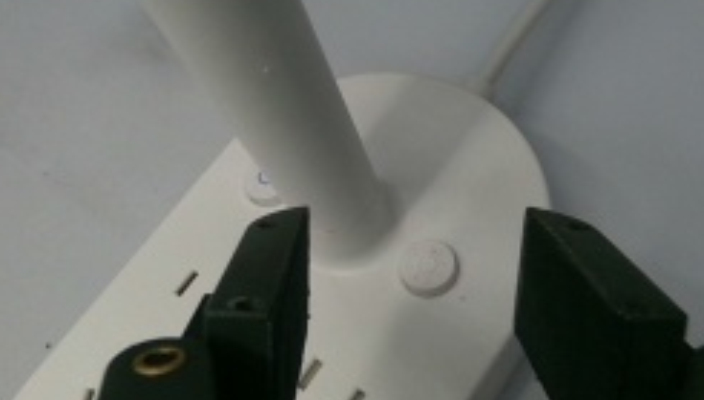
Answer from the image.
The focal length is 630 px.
At what distance from the camera does point [245, 84] appear, in millimetres? Leave out the unit.
103

Please identify which of the stem at [234, 38] and point [596, 153] is nearest the camera. (Use 'null' if it's out of view.)
stem at [234, 38]

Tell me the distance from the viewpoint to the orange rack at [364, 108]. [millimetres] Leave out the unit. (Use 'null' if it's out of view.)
null

round button visible? (Y/N)
Y

Work out how far point [168, 355] is from point [495, 113]. [millimetres] Leave out the unit.
124

